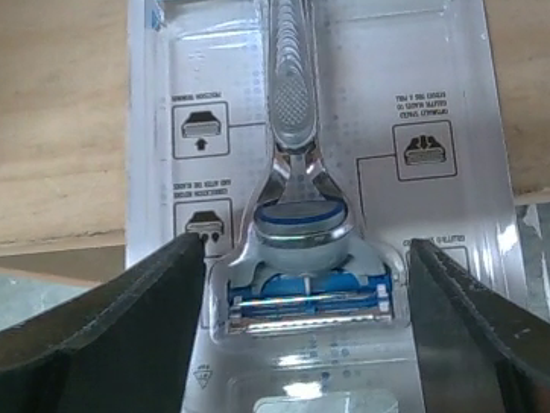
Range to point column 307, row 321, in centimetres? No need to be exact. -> 16 centimetres
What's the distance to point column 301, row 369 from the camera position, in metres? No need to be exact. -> 0.16 metres
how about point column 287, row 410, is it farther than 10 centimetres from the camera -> Yes
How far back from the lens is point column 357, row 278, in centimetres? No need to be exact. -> 16 centimetres
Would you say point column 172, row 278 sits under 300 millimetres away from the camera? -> Yes
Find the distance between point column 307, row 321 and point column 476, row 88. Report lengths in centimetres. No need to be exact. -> 8 centimetres
